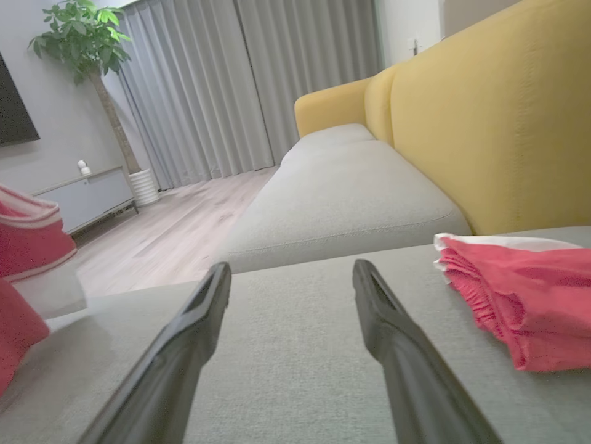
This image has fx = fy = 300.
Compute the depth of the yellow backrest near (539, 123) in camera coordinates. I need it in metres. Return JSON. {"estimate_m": 0.459}
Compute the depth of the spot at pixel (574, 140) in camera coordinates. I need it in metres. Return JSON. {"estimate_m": 0.450}
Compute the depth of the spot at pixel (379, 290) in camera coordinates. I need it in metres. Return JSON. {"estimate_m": 0.094}
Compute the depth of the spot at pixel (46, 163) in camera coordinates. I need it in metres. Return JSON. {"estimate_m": 2.590}
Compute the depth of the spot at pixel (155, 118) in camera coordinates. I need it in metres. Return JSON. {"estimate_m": 3.852}
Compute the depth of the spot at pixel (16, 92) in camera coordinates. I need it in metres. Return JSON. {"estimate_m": 2.324}
